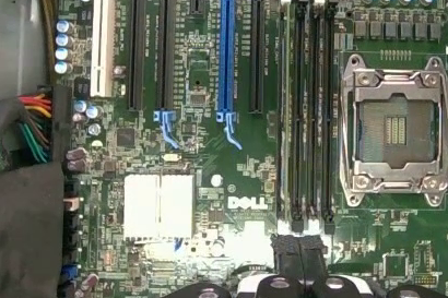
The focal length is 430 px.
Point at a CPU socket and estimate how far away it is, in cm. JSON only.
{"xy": [398, 143], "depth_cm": 29.5}
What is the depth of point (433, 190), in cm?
29.3
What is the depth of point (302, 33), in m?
0.297
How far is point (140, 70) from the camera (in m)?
0.293
